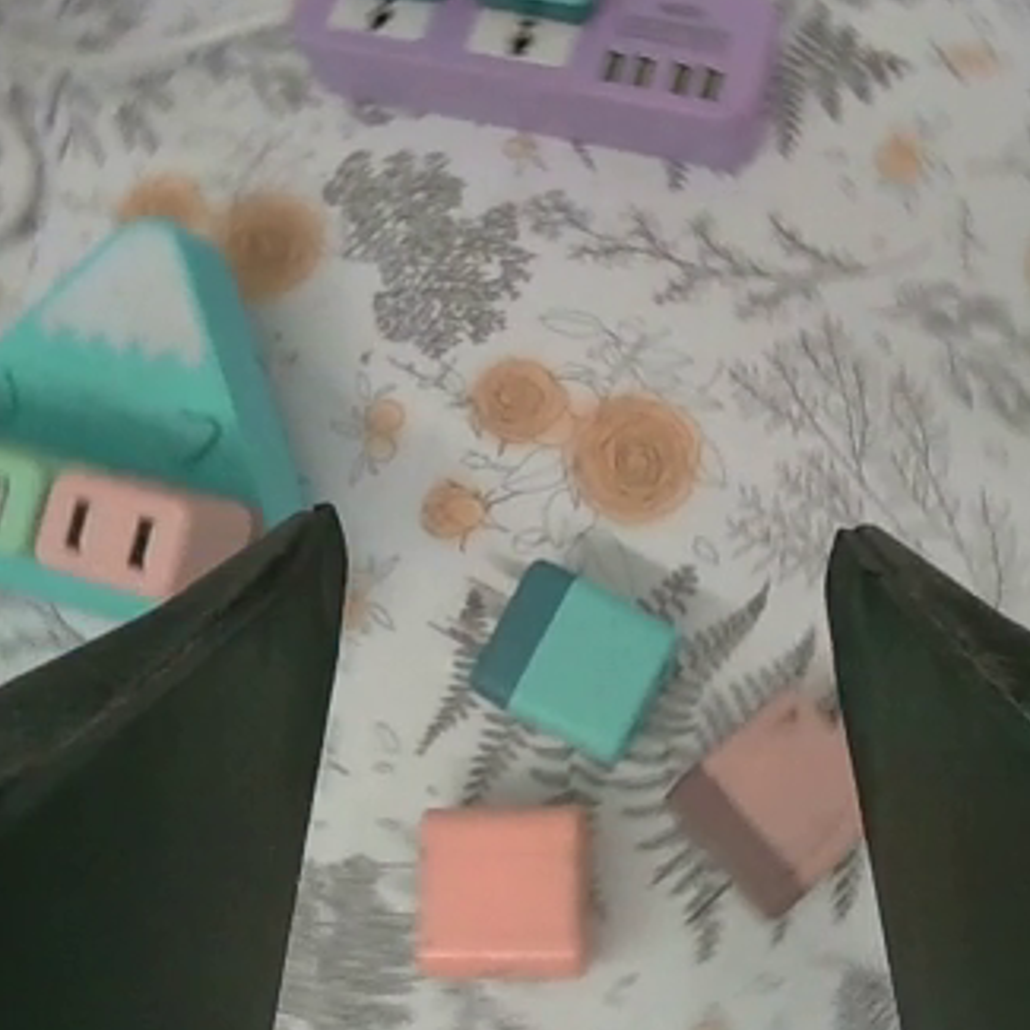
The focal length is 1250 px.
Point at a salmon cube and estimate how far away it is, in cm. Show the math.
Position in the image: (505, 892)
Opposite edges: (502, 806), (502, 977)
Apparent size = 977 - 806 = 171 px
Actual size ≈ 4.1 cm
Distance from the camera = focal length · actual size / apparent size = 1250 · 4.1 / 171 = 30.0 cm
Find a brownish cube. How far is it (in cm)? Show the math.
Position in the image: (774, 803)
Opposite edges: (729, 737), (841, 861)
Apparent size = √((841 - 729)² + (861 - 737)²) = 167 px
Actual size ≈ 4.1 cm
Distance from the camera = focal length · actual size / apparent size = 1250 · 4.1 / 167 = 30.7 cm
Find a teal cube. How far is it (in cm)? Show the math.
Position in the image: (578, 660)
Opposite edges: (498, 619), (647, 702)
Apparent size = √((647 - 498)² + (702 - 619)²) = 171 px
Actual size ≈ 4.6 cm
Distance from the camera = focal length · actual size / apparent size = 1250 · 4.6 / 171 = 33.6 cm
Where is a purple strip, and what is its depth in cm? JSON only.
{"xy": [575, 71], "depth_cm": 39.4}
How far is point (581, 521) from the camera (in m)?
0.375
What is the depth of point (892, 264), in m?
0.391
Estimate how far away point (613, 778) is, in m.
0.348
